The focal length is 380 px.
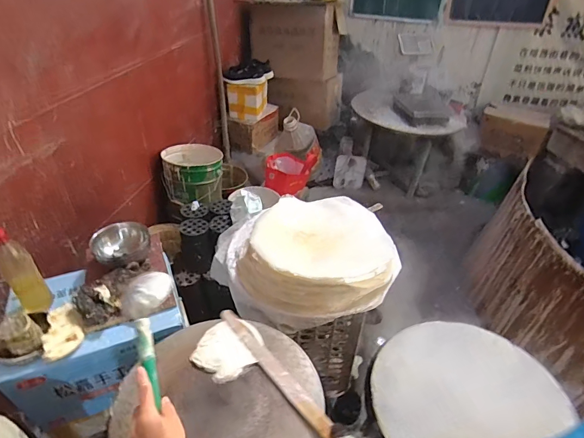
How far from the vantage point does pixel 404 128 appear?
2714 millimetres

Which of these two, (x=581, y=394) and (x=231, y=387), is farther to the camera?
(x=581, y=394)

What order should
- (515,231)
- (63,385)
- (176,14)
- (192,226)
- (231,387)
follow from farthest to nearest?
(176,14), (515,231), (192,226), (63,385), (231,387)

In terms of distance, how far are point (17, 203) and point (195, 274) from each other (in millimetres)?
591

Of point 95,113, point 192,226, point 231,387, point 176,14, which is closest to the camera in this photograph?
point 231,387

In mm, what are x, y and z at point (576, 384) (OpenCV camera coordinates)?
(1134, 665, 1437)

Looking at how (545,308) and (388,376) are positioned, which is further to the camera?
(545,308)

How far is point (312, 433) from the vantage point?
24.89 inches

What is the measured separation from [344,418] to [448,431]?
89.7 centimetres

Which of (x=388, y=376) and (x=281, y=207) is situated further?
(x=281, y=207)

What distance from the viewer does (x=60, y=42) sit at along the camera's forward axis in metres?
1.270

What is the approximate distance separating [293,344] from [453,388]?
1.104 feet

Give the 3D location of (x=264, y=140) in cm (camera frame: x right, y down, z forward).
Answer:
(-19.4, -54.9, 275.5)

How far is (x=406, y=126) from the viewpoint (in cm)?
270.9

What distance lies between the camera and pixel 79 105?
139.0 centimetres

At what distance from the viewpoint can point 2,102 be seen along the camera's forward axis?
1.124 meters

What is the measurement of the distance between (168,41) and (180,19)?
17.2 centimetres

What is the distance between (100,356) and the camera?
0.846 m

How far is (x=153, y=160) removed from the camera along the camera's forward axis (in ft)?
6.359

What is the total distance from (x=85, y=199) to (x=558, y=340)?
6.545 feet

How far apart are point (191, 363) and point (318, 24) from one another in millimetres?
2532

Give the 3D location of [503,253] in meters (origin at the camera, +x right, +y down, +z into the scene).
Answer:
(1.052, 0.178, 1.856)

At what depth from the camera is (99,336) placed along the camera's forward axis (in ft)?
2.806
